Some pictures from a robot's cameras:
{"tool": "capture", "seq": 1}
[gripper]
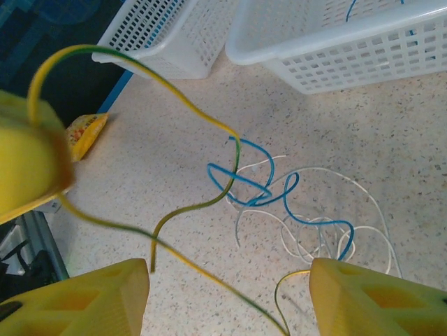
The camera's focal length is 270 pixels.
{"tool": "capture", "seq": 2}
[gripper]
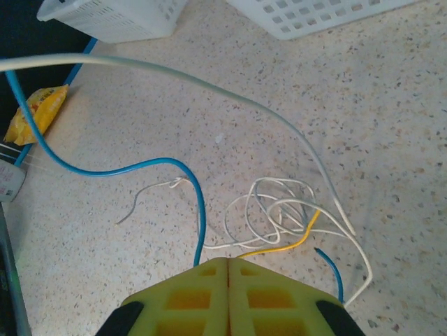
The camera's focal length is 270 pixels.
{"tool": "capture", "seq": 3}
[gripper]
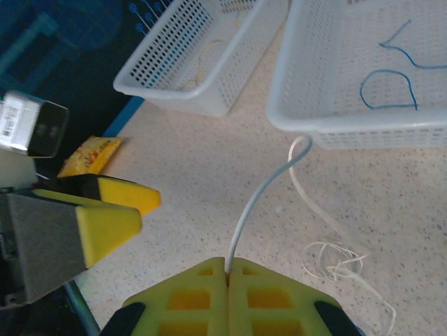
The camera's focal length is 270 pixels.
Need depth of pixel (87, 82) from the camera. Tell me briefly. 0.635 m or so.
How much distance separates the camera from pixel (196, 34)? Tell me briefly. Its depth is about 0.633 m.
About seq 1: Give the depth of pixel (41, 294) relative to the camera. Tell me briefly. Close to 0.068 m.
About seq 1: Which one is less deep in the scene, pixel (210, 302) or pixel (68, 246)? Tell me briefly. pixel (210, 302)
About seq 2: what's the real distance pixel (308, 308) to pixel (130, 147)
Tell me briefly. About 0.298 m, straight-line.
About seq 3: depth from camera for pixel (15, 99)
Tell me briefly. Roughly 0.182 m.
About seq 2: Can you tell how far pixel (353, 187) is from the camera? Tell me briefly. About 0.162 m.
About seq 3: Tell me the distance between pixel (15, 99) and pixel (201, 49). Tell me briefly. It comes to 0.511 m.
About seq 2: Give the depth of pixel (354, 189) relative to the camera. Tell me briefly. I'd estimate 0.161 m.
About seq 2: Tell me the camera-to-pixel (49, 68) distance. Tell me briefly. About 0.579 m.
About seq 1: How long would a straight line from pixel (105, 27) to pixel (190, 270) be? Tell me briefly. Just about 0.609 m.
